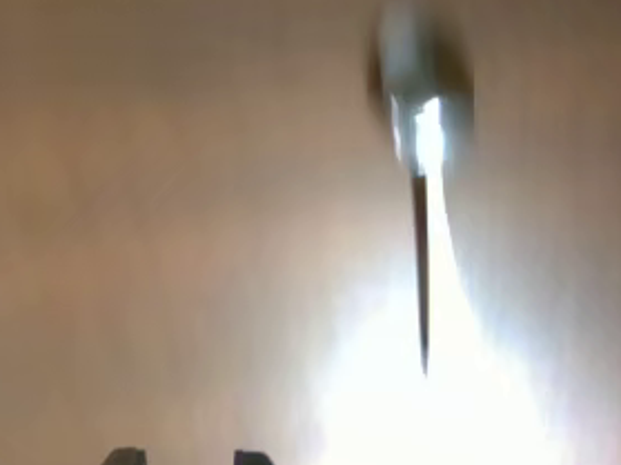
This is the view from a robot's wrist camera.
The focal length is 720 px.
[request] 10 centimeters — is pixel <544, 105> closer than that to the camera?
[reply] No.
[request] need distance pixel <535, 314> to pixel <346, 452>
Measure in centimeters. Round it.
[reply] Around 12 centimeters.
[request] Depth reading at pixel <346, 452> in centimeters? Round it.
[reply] 41 centimeters.
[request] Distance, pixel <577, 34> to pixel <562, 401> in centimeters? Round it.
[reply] About 20 centimeters.
